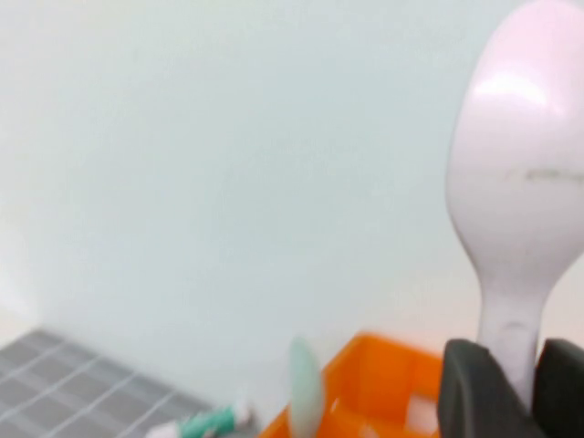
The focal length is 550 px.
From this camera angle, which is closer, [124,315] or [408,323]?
[408,323]

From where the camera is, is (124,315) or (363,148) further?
(124,315)

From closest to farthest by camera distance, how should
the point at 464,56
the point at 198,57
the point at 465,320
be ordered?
the point at 464,56 < the point at 465,320 < the point at 198,57

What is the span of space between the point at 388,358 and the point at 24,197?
37.7 cm

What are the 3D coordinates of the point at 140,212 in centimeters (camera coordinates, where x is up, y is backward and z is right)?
(1.6, -46.0, -12.4)

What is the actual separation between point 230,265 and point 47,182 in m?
0.205

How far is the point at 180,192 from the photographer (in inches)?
17.00

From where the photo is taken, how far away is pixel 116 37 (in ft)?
1.386

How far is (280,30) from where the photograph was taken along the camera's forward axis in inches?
13.83

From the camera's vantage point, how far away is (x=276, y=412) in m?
0.444

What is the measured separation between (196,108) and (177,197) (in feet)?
0.243

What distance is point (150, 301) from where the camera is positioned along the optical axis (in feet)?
1.588

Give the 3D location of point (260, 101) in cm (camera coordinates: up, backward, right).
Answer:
(8.7, -37.3, -2.0)

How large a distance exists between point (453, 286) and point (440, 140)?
89 millimetres

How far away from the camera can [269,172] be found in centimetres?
38.5

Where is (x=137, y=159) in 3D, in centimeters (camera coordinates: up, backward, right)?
(5.8, -44.5, -12.2)

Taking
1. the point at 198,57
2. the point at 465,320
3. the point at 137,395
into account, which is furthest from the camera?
the point at 137,395

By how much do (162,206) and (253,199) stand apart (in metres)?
0.089

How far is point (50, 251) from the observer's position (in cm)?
53.6

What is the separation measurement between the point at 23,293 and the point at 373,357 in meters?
0.391

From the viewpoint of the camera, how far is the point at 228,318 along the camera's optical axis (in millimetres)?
443

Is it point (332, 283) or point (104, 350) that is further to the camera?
point (104, 350)

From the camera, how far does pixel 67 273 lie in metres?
0.533
